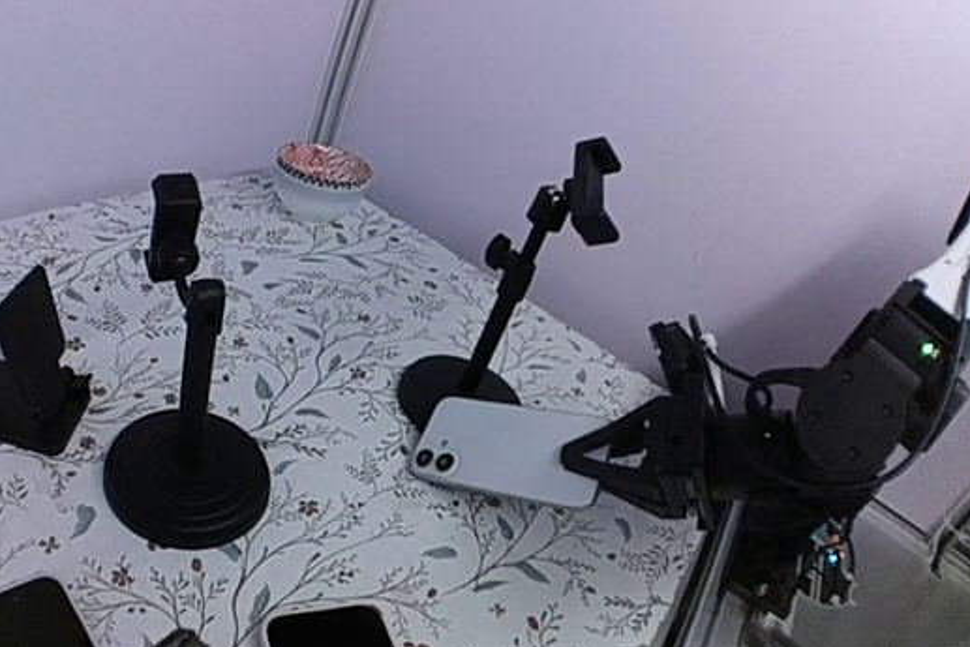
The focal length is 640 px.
Q: Check this for me: is the small patterned bowl at pixel column 301, row 179 narrower than 60 millimetres? Write 1 for yes and 0 for no.
A: 0
Q: On the screen, which way vertically is the short stand at pixel column 25, row 402 from the small patterned bowl at pixel column 301, row 179? Up or down?
A: down
Q: The location of the small patterned bowl at pixel column 301, row 179: how do I move the white phone at pixel column 498, row 449 there, using the camera's left/right, up/down and forward/back? (in mm) A rough figure will do.
A: left by 211 millimetres, up by 262 millimetres, forward by 234 millimetres
Q: Which way along the image's horizontal axis does the short stand at pixel column 25, row 402 need to go to meet the white phone at pixel column 498, row 449? Reply with left or right.
A: right
Q: If the robot picked up the short stand at pixel column 25, row 402, which horizontal direction would it need to carry it to reach the tall phone stand at pixel column 184, row 469?
A: right
Q: The small patterned bowl at pixel column 301, row 179 is the target. Does the short stand at pixel column 25, row 402 need to go farther from the camera or closer to it to reach it? Answer with one word.
A: farther
Q: Is the tall phone stand at pixel column 184, row 469 located up or down from the small patterned bowl at pixel column 301, row 179, as seen in the picture?
A: down
Q: With the tall phone stand at pixel column 184, row 469 as the destination, does the small patterned bowl at pixel column 301, row 179 travel closer to the camera or farther from the camera?
A: closer
